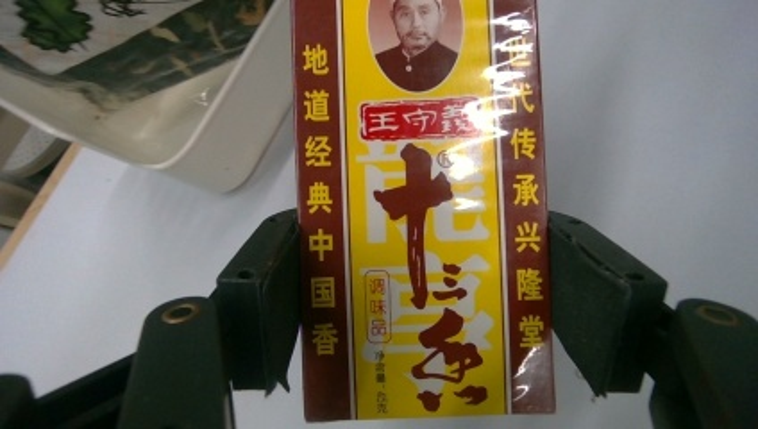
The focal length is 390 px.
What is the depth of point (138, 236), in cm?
25.9
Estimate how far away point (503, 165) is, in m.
0.082
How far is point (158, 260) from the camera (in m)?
0.244
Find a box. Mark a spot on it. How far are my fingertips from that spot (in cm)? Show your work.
Where the fingertips would meet: pixel (412, 240), depth: about 11.4 cm
Box: pixel (428, 340), depth: about 8.2 cm
Forward = object depth - fingertip depth = 8.2 - 11.4 = -3.2 cm
Right of the fingertips: about 0.1 cm
Down from the fingertips: about 1.9 cm
Distance = sqrt(forward^2 + right^2 + down^2) = sqrt((-3.2)^2 + 0.1^2 + 1.9^2) = 3.7 cm
